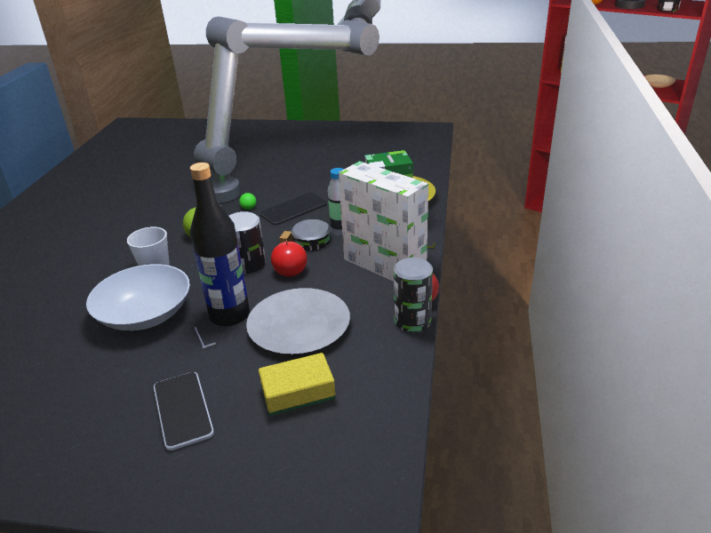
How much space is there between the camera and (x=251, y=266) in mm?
1260

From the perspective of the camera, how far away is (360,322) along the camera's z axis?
113.0 centimetres

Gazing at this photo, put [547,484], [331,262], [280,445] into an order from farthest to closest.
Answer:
[547,484]
[331,262]
[280,445]

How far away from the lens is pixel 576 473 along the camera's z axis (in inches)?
51.13

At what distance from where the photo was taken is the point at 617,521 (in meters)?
0.979

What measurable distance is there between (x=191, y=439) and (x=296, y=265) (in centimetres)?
42.2

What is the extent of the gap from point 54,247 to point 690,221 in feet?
4.130

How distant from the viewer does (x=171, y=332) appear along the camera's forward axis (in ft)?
3.708

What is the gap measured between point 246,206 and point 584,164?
778mm

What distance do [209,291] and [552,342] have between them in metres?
1.003

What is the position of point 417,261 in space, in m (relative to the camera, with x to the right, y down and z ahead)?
(0.106, -0.008, 1.066)

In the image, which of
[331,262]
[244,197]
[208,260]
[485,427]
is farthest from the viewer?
[485,427]

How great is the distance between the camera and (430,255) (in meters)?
1.300

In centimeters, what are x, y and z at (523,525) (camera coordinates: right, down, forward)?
(42.1, 65.1, 156.4)

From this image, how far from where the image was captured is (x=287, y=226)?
4.686ft

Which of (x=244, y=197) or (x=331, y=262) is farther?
(x=244, y=197)

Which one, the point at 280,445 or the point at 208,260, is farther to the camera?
the point at 208,260

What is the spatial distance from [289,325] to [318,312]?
63 mm

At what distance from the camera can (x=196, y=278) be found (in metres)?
1.270

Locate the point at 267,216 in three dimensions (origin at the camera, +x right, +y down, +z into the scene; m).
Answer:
(-0.206, -0.117, 1.454)

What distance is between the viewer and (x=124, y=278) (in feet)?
3.991

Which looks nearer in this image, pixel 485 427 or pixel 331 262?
pixel 331 262

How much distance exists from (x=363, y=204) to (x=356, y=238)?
0.285 ft
